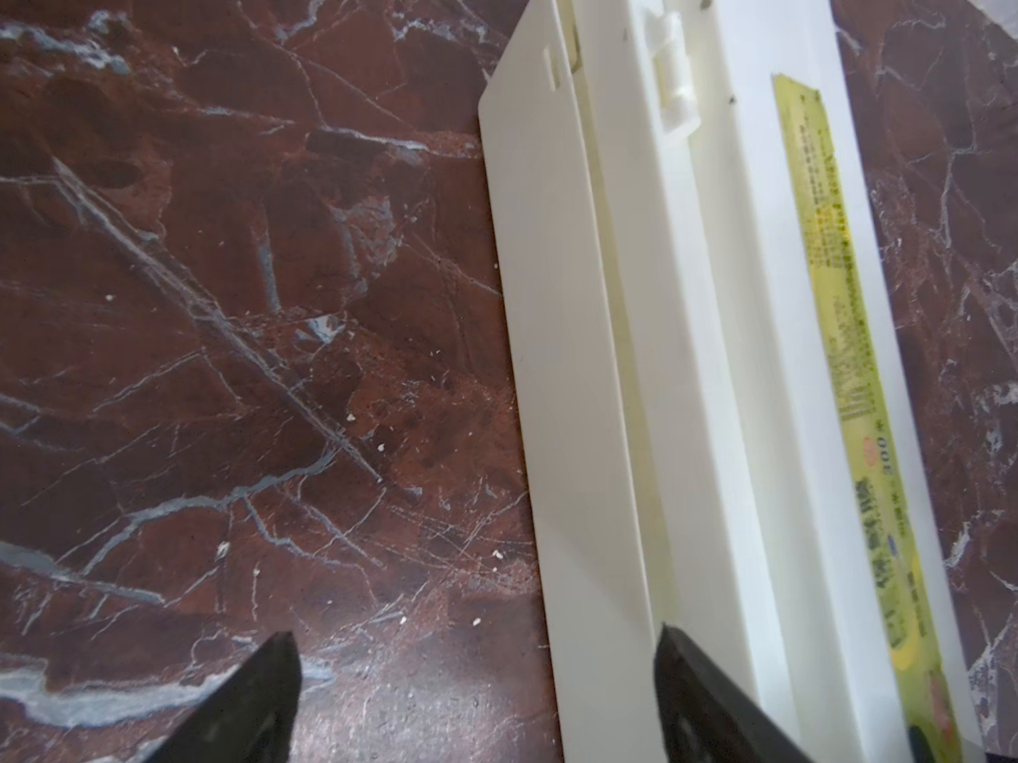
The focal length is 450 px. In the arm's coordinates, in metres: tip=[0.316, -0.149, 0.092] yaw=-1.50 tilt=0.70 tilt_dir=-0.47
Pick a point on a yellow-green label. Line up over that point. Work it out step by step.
Yellow-green label: pixel (809, 146)
Where the gripper would land: (388, 566)
Offset right in the picture ≈ 0.103 m
Offset up in the picture ≈ 0.124 m
Picture right, in the arm's axes = (cos(yaw), sin(yaw)) = (cos(-1.50), sin(-1.50)) = (0.071, -0.997)
Picture up, in the arm's axes = (-sin(yaw), cos(yaw)) = (0.997, 0.071)
Move = offset right · picture right + offset up · picture up = 0.103 · (0.071, -0.997) + 0.124 · (0.997, 0.071) = (0.131, -0.094) m
Goal = tip + move = (0.316, -0.149) + (0.131, -0.094) = (0.447, -0.243) m
Distance to move = √(0.131² + (-0.094)²) = 0.161 m
Lined up before the move (within 0.02 m)? 0.161 ≥ 0.02, so no
